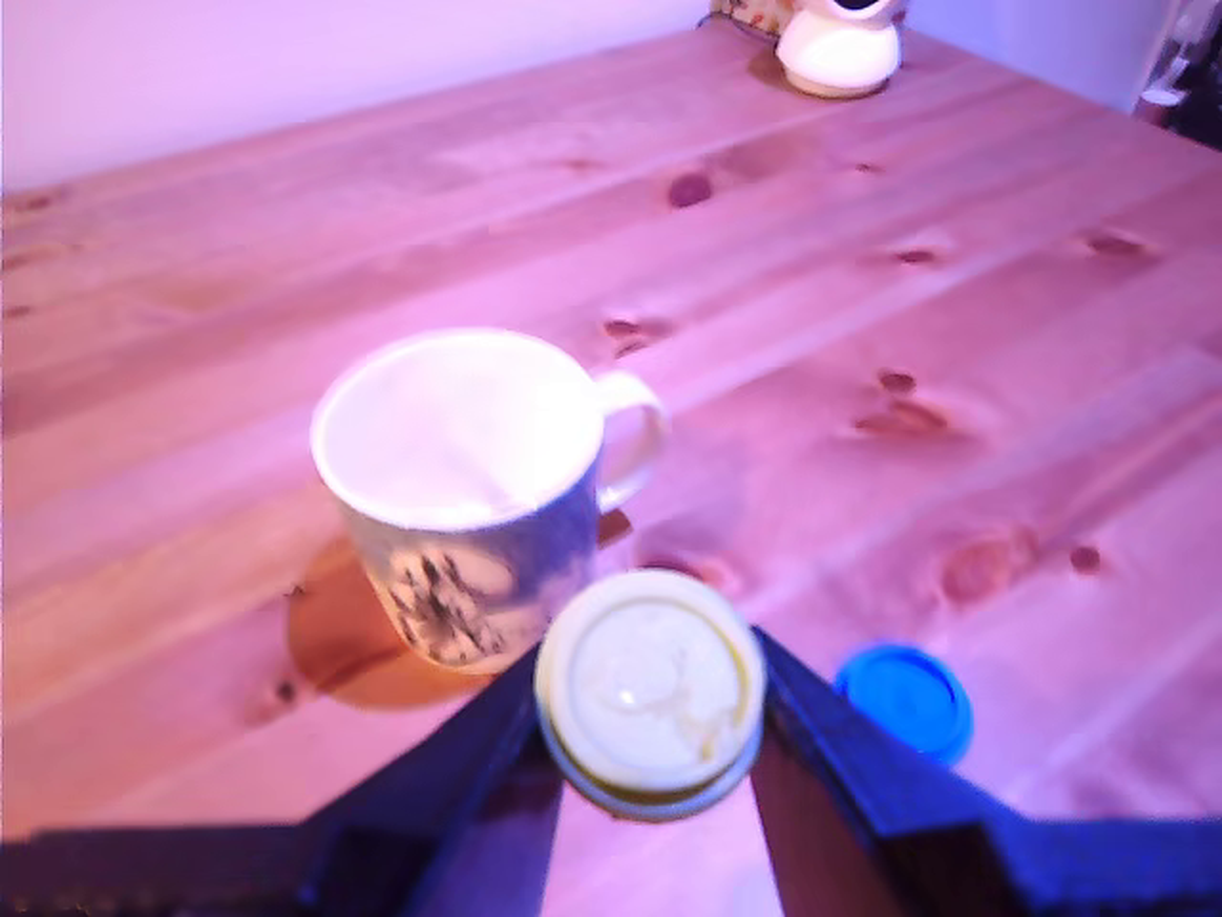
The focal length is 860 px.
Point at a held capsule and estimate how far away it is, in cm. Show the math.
Position in the image: (650, 690)
Opposite edges: (533, 685), (763, 704)
Size in the image = √((763 - 533)² + (704 - 685)²) = 231 px
True size ≈ 2.9 cm
Distance from the camera = focal length × true size / size in the image = 860 × 2.9 / 231 = 10.8 cm
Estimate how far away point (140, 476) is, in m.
0.347
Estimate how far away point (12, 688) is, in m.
0.280
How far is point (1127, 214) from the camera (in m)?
0.486
